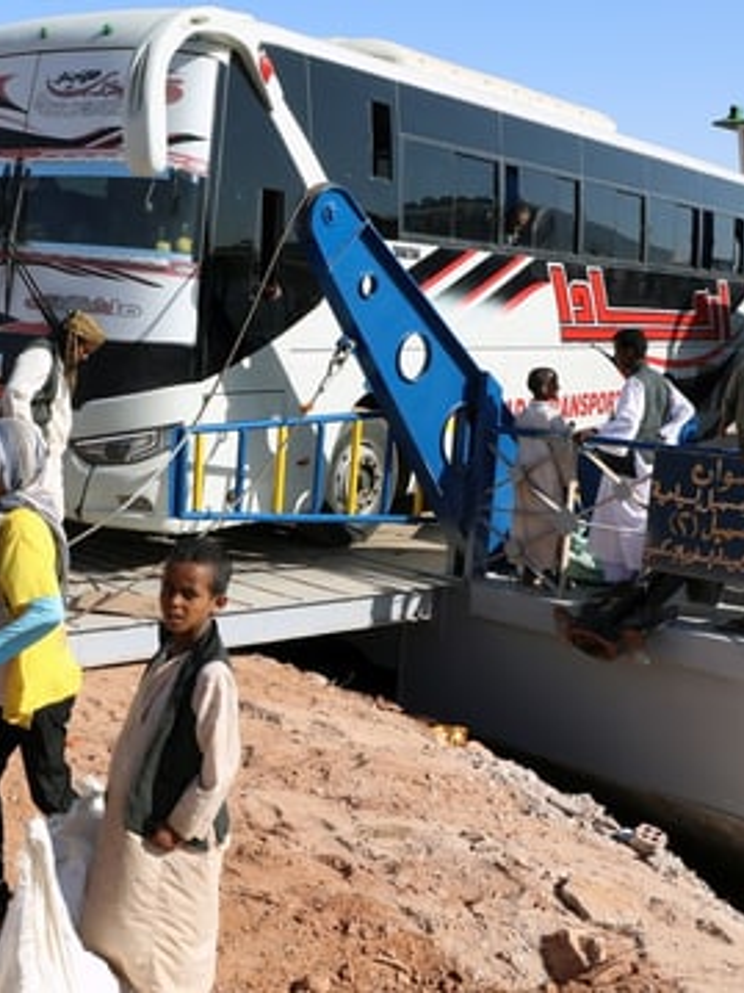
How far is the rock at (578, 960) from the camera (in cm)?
474.2
